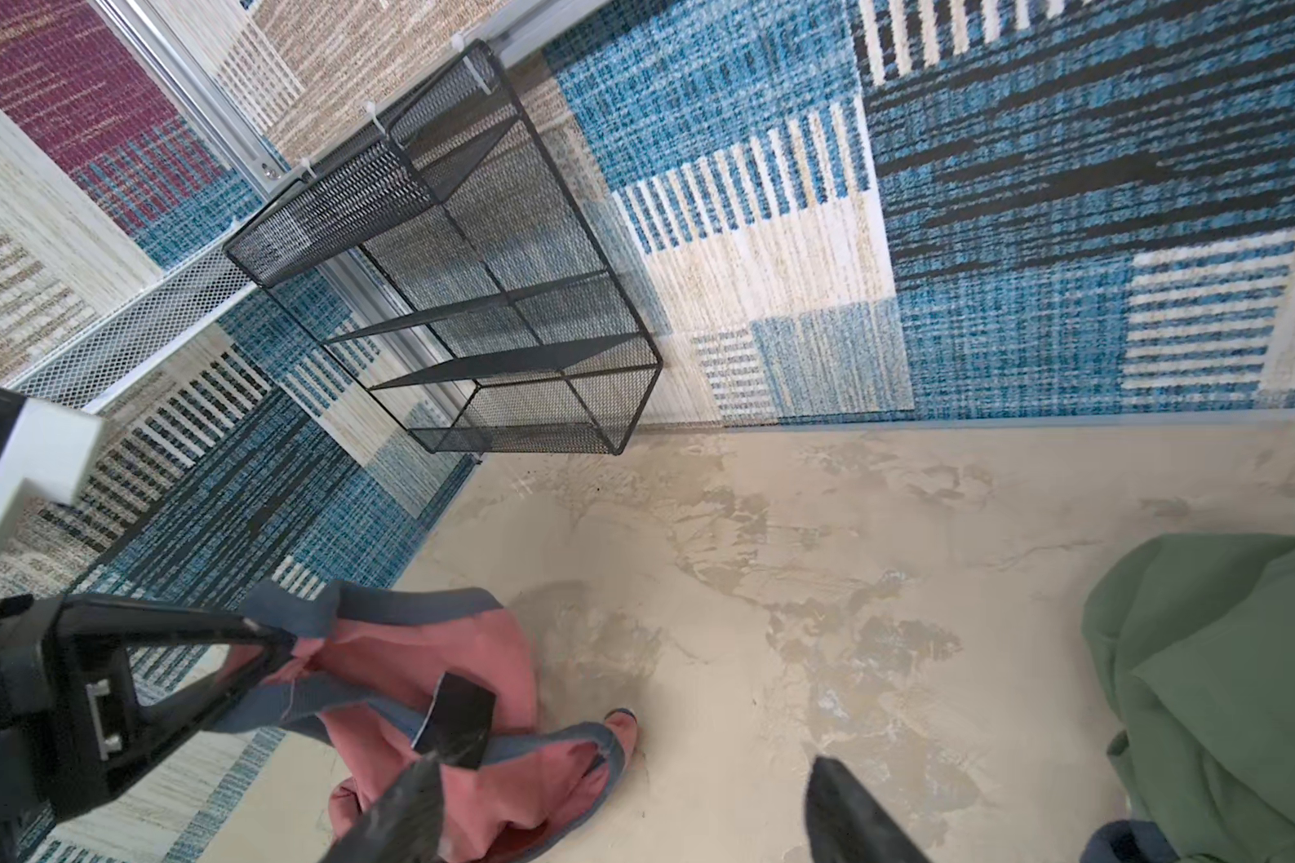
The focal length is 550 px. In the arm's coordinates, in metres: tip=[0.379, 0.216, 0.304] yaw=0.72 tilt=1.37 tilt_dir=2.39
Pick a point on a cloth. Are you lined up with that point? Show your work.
Cloth: at (378, 647)
Where the gripper would land if lowered straight down: below the image
Offset right in the image ≈ -0.166 m
Offset up in the image ≈ 0.123 m
Image right, in the arm's axes = (cos(yaw), sin(yaw)) = (cos(0.72), sin(0.72)) = (0.752, 0.659)
Image up, in the arm's axes = (-sin(yaw), cos(yaw)) = (-0.659, 0.752)
Move = offset right × image right + offset up × image up = -0.166 × (0.752, 0.659) + 0.123 × (-0.659, 0.752) = (-0.206, -0.017) m
Goal = tip + move = (0.379, 0.216) + (-0.206, -0.017) = (0.173, 0.199) m
Length of the move = √((-0.206)² + (-0.017)²) = 0.207 m
Lined up (within 0.02 m)? 0.207 ≥ 0.02, so no
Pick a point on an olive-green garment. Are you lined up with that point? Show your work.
Olive-green garment: at (1243, 640)
Where the gripper would land if lowered straight down: below the image
Offset right in the image ≈ 0.185 m
Offset up in the image ≈ 0.089 m
Image right, in the arm's axes = (cos(yaw), sin(yaw)) = (cos(0.72), sin(0.72)) = (0.752, 0.659)
Image up, in the arm's axes = (-sin(yaw), cos(yaw)) = (-0.659, 0.752)
Move = offset right × image right + offset up × image up = 0.185 × (0.752, 0.659) + 0.089 × (-0.659, 0.752) = (0.080, 0.189) m
Goal = tip + move = (0.379, 0.216) + (0.080, 0.189) = (0.459, 0.405) m
Length of the move = √(0.080² + 0.189²) = 0.205 m
Lined up (within 0.02 m)? 0.205 ≥ 0.02, so no
